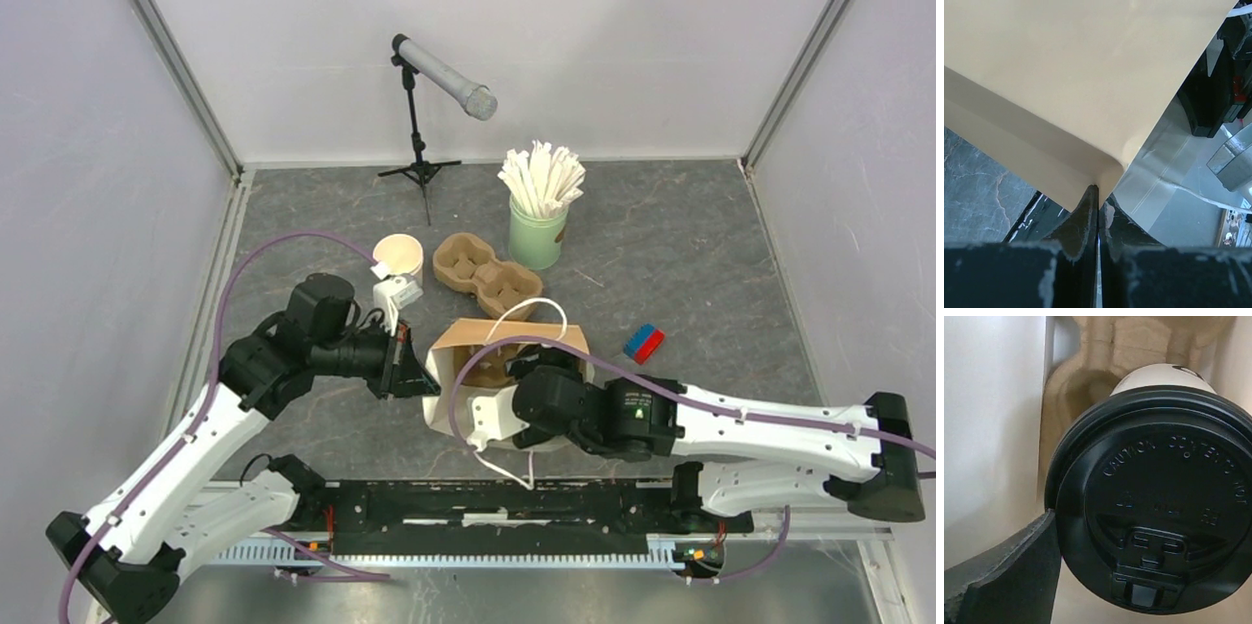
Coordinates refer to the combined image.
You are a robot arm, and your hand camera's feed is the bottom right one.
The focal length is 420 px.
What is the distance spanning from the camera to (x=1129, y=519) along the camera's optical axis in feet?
0.472

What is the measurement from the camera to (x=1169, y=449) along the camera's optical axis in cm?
13.2

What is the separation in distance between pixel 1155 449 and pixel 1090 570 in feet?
0.170

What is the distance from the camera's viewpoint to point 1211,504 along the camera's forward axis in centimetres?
13.7

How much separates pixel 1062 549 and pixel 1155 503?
37 millimetres

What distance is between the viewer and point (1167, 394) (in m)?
0.132

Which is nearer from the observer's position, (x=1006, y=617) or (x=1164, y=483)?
(x=1006, y=617)

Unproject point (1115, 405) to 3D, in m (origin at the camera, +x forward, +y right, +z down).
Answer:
(0.135, 0.006, -0.021)

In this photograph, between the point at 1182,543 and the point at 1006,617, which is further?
the point at 1182,543

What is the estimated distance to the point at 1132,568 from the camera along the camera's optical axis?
149 millimetres

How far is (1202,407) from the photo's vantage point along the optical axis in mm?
130

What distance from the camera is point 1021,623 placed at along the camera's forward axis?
4.28 inches

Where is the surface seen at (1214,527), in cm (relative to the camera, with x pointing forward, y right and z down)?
(14.0, 4.1, 2.0)

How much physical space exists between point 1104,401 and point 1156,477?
3.0 cm

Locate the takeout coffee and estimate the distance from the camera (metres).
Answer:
[1165, 496], 0.139 metres

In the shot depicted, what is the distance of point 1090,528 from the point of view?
147 millimetres
